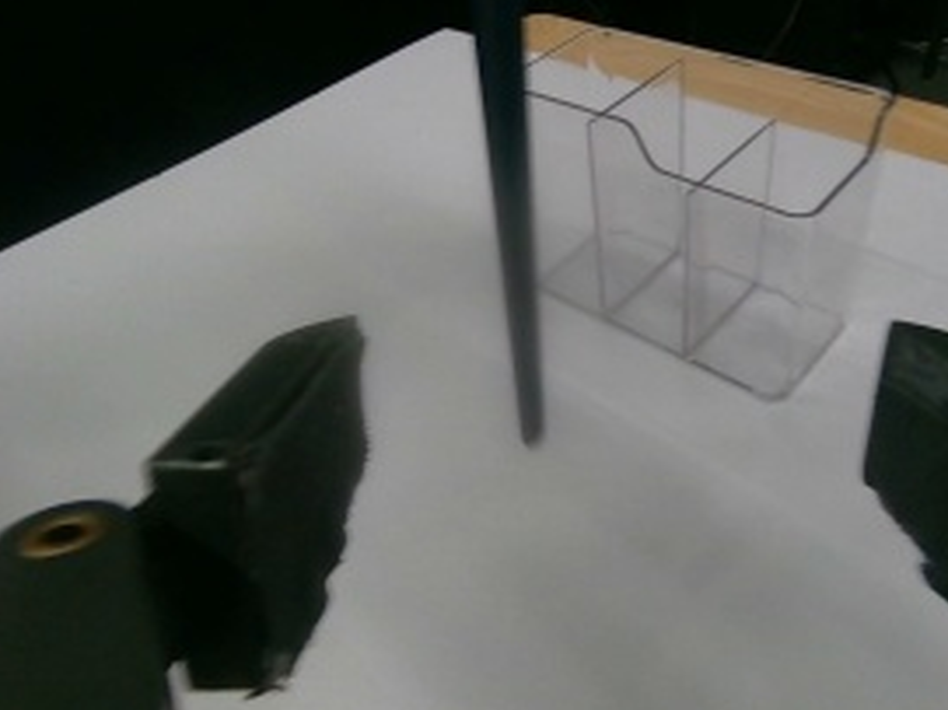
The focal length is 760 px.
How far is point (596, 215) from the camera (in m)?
0.293
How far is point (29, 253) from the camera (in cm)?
42.4
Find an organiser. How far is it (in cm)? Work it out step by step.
Pixel: (739, 127)
Edge pixels: (654, 340), (717, 57)
Apparent span = √((717 − 654)² + (340 − 57)²) = 290 px
Actual span ≈ 11.2 cm
Distance = focal length × actual span / apparent span = 760 × 11.2 / 290 = 29.4 cm
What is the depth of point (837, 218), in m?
0.247
